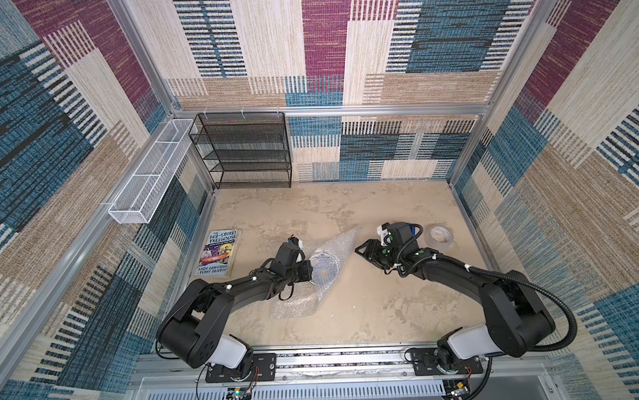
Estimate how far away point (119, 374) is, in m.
0.70
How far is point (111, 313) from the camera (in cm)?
67.9
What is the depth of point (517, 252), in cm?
86.6
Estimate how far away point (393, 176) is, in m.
1.26
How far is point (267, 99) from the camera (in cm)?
93.9
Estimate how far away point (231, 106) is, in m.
0.95
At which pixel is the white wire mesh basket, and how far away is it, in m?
(141, 196), 0.729 m
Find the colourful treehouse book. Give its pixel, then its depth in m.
(219, 246), 0.992 m
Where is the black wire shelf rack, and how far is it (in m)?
(239, 150), 1.121 m
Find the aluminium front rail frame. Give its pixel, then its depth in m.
(341, 373), 0.745 m
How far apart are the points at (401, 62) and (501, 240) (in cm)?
73.9
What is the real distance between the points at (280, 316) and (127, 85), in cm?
85.1
